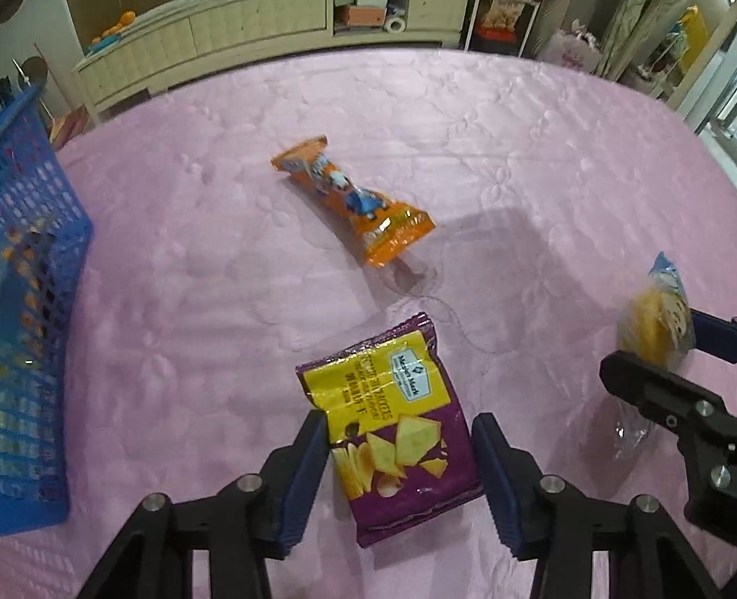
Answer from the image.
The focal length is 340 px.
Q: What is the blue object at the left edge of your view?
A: A plastic basket with holes
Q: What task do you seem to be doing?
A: Picking up snack packets
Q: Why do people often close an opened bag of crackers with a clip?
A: It keeps out moist air so the crackers stay crisp for longer.
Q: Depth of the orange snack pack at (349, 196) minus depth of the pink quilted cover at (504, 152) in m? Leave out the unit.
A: -0.063
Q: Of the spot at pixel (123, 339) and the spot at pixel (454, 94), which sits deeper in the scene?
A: spot at pixel (454, 94)
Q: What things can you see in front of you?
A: I can see snack packets on a pink quilted cover, a blue plastic basket, black gripper jaws and some furniture in the background.
